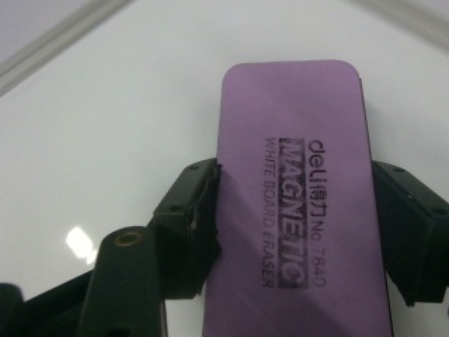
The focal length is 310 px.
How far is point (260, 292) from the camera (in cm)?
7.8
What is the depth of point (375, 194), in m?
0.09
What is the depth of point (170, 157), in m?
0.13
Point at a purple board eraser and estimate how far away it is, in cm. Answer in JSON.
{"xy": [296, 284], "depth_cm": 7.8}
